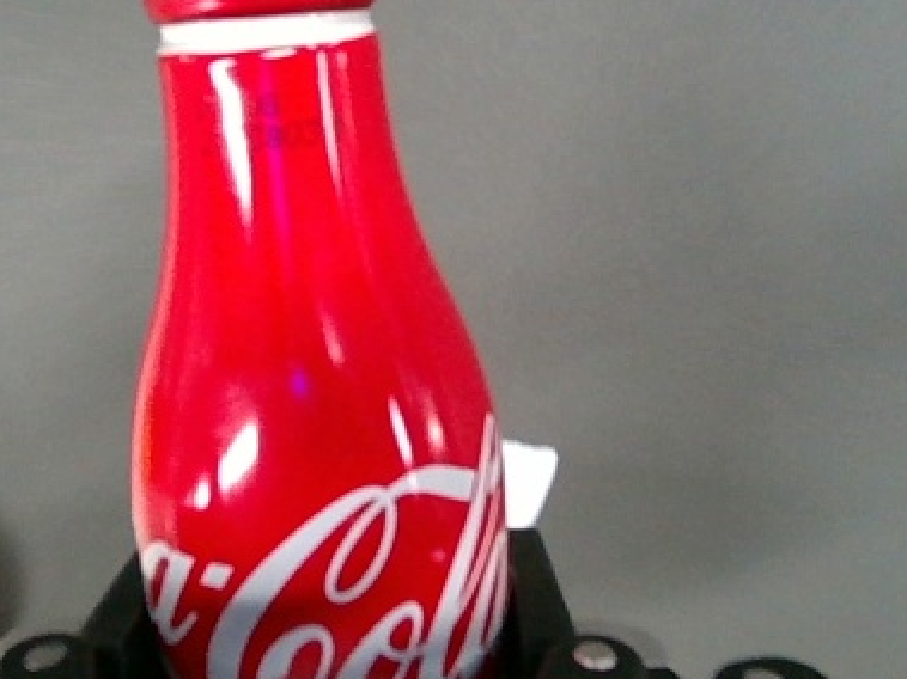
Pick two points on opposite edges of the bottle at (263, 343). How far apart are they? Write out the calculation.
Physical size ≈ 4.2 cm
Edges: (146, 349), (464, 333)
Apparent size = √((464 − 146)² + (349 − 333)²) = 318 px
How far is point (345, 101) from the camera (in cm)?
11.0
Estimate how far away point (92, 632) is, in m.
0.115
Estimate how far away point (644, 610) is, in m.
0.271
